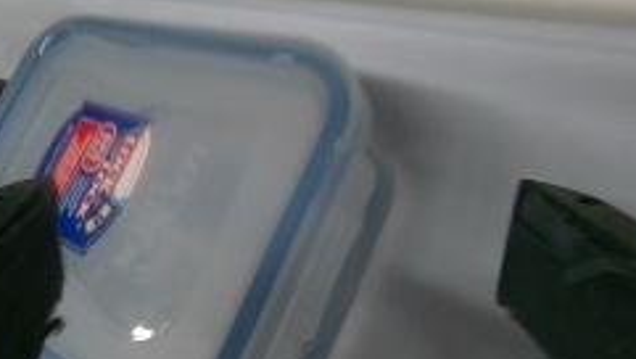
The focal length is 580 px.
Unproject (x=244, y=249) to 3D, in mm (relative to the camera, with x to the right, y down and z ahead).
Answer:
(-15, 14, 112)

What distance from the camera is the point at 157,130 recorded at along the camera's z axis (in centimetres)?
13.3

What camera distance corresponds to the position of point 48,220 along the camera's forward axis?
0.084 meters

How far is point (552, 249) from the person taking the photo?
89 millimetres

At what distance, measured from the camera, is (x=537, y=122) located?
153 millimetres

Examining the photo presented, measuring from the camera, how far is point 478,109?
0.526 feet

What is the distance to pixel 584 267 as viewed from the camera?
8.2cm

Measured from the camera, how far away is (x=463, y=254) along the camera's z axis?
5.78 inches

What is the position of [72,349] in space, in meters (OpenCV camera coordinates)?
(-0.055, 0.038, 0.121)

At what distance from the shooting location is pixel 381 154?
0.547ft

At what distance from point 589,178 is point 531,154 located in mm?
14

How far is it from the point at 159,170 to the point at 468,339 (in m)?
0.081

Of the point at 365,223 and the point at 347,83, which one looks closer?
the point at 347,83

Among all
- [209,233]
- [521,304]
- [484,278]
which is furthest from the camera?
[484,278]

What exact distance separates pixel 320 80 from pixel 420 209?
0.168ft

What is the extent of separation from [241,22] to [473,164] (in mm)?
104

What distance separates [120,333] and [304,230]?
1.79 inches

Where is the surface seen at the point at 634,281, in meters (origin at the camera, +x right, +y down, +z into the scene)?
(0.037, 0.012, 0.075)

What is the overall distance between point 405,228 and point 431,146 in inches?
0.94

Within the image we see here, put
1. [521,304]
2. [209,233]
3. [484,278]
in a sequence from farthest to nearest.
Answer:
[484,278]
[209,233]
[521,304]

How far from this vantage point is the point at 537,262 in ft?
0.303

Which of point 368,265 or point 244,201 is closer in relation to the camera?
point 244,201
